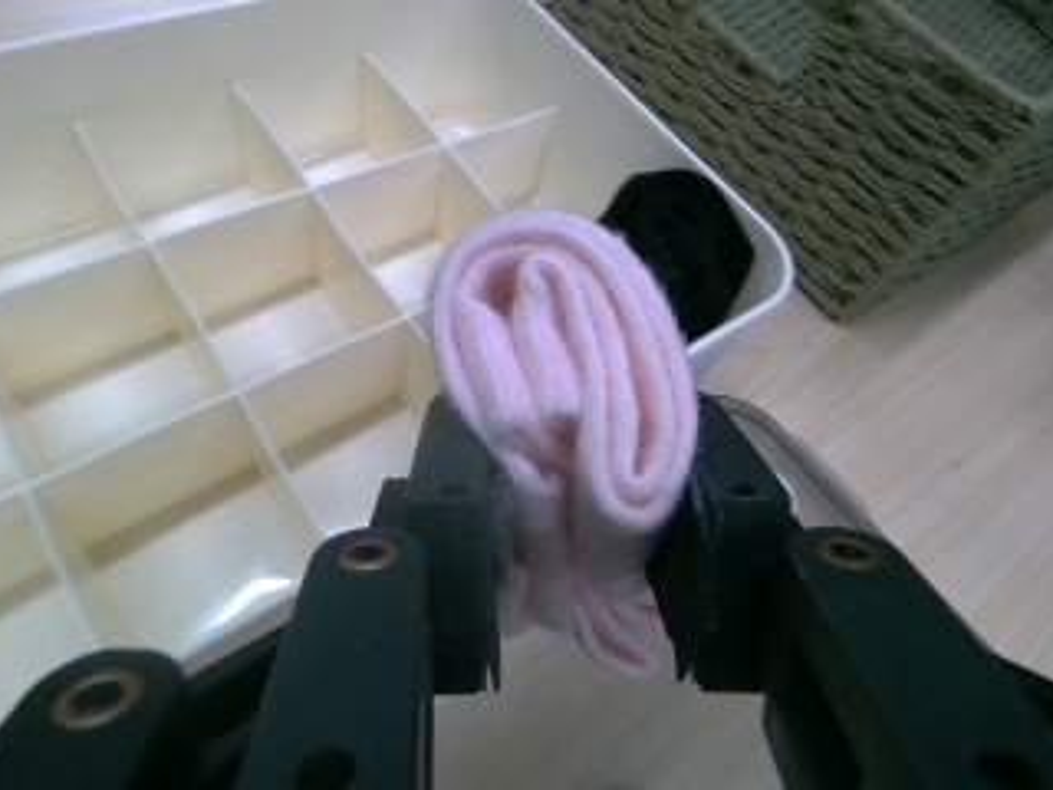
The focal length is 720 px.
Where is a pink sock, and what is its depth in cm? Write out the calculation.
Pixel: (554, 330)
Edges: (525, 212), (640, 675)
Span in pixels = sqrt((640 - 525)**2 + (675 - 212)**2) = 477 px
True span ~ 6.6 cm
Depth = focal length * true span / span in pixels = 720 * 6.6 / 477 = 10.0 cm
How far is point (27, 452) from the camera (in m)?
0.203
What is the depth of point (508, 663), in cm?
22.8
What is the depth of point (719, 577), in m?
0.076
